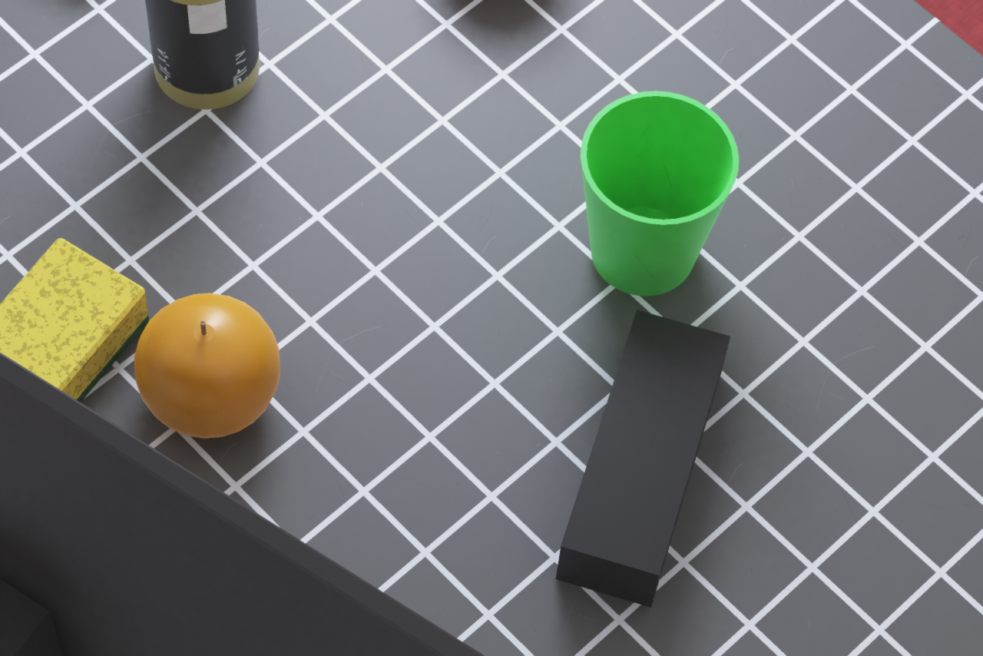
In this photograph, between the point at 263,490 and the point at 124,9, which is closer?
the point at 263,490

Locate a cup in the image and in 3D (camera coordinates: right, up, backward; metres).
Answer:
(654,180), at (0.087, 0.079, -1.399)

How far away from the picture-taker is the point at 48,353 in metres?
1.326

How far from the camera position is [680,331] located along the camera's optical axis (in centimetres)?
133.9

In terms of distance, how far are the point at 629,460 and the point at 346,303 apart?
186mm

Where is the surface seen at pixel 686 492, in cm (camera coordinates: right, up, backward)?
(10.0, -8.4, -133.9)

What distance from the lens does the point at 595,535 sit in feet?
4.203

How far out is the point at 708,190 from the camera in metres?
1.371

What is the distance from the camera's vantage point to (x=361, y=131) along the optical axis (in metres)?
1.438

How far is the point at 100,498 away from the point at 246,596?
5.9 centimetres

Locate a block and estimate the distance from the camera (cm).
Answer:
(642, 458), 130.2 cm

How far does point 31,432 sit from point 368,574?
47.8cm

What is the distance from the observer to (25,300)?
52.76 inches

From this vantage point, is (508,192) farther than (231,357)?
Yes

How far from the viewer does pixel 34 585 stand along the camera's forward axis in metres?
0.983

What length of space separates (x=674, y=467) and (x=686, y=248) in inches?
4.70

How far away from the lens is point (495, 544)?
132.0 cm

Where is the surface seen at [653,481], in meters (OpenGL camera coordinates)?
(0.080, -0.076, -1.297)

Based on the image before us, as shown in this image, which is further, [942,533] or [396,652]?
[942,533]
